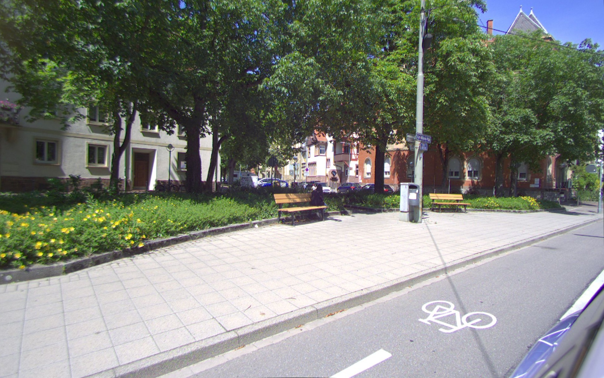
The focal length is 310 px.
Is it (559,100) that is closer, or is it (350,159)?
(559,100)

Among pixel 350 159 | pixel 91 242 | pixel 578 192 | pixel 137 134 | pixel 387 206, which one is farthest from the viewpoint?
pixel 350 159

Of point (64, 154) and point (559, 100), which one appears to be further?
point (64, 154)

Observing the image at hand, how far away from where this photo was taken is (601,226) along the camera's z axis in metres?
12.8

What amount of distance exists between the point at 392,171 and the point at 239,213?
3150 cm

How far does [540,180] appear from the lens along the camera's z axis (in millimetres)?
33090

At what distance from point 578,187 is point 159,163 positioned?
142 ft

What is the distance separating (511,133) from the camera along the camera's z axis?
60.3ft

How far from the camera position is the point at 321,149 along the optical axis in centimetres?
6371

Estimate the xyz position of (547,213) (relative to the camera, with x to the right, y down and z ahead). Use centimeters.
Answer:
(1289, 141, 1610)

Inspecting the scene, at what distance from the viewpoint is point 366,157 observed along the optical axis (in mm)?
43176

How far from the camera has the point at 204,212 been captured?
7.20 metres

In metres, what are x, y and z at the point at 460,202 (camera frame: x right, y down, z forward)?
(7.65, 0.79, 14.71)

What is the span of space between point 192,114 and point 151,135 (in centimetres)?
1630

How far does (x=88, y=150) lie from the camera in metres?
26.9

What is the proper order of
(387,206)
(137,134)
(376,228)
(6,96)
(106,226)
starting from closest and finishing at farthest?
(106,226) < (376,228) < (387,206) < (6,96) < (137,134)

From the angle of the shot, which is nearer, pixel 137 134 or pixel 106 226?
pixel 106 226

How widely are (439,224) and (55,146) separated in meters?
24.1

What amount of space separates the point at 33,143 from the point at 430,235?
24035 mm

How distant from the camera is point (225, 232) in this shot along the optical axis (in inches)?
283

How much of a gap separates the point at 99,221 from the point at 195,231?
6.43 feet

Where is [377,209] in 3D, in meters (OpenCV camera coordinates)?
(3.44, 0.98, 13.42)

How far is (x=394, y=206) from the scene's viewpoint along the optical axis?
14332 mm
